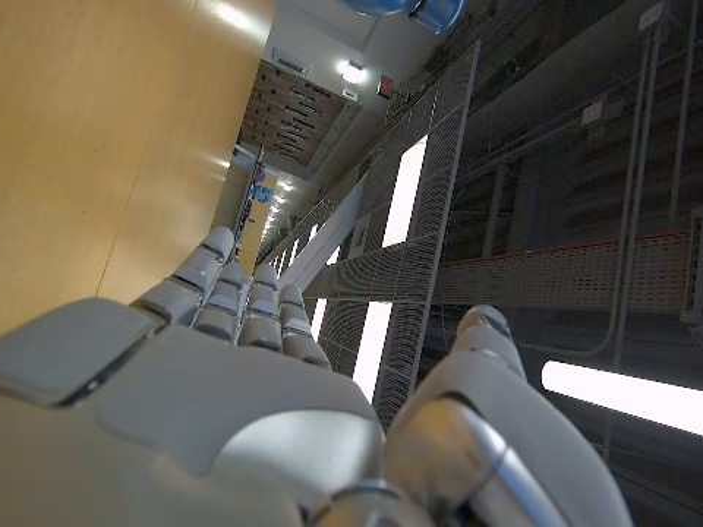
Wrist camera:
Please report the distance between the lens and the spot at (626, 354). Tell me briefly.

Maybe 1.64 m.

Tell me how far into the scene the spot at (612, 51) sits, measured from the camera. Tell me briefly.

Somewhere near 2.17 m.

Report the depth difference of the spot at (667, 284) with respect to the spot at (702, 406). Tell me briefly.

Close to 0.33 m.

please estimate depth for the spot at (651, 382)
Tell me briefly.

Looks like 1.33 m.

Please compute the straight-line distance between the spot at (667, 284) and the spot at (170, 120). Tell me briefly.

Straight line: 1.95 m.

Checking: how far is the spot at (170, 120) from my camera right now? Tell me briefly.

Estimated at 0.44 m.

